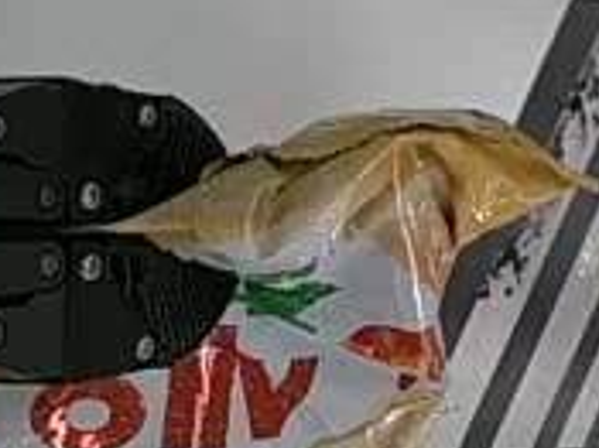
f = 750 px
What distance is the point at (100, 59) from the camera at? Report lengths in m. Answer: It's about 0.341 m away.
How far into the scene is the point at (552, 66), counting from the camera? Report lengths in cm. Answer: The point at (552, 66) sits about 222.8 cm away.
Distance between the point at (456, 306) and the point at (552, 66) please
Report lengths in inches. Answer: 32.2 in or so.
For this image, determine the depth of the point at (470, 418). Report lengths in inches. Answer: I'd say 108.2 in.
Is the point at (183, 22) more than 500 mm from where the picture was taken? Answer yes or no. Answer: no
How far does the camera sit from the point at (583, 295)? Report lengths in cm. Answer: Around 319.9 cm.
